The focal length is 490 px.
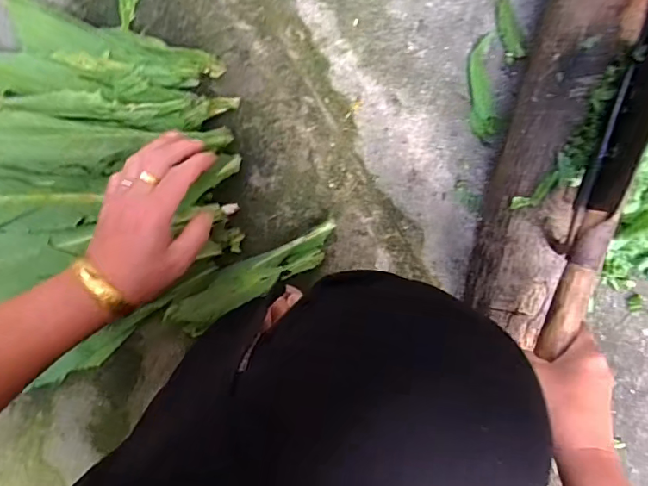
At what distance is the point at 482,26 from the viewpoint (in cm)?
62.8

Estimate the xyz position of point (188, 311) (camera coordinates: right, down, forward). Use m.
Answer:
(-0.159, 0.080, 0.576)

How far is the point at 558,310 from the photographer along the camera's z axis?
0.455 m

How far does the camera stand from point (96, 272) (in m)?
0.396

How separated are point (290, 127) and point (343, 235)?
0.463 feet

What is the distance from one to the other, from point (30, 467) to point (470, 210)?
0.667 meters

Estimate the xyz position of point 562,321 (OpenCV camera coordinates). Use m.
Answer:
(0.219, 0.072, 0.453)

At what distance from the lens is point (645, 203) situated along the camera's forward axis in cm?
55.1

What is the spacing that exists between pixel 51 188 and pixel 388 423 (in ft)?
1.528

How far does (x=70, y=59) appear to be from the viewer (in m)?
0.543

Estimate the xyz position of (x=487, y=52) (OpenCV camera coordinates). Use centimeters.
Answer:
(20.8, -24.3, 62.8)

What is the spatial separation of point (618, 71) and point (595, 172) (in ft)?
0.348

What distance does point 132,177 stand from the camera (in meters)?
0.423

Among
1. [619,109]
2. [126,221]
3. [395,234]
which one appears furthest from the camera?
[395,234]

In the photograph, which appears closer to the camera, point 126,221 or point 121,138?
point 126,221

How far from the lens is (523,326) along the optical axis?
0.582 meters

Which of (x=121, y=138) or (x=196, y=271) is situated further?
(x=196, y=271)

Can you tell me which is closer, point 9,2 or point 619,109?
point 619,109

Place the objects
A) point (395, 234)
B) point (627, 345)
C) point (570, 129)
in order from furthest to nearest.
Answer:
point (627, 345)
point (395, 234)
point (570, 129)

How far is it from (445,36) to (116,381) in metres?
0.605

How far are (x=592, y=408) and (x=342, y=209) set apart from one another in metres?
0.323

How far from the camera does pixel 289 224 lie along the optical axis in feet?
1.926

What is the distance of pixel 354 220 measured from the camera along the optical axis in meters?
0.591
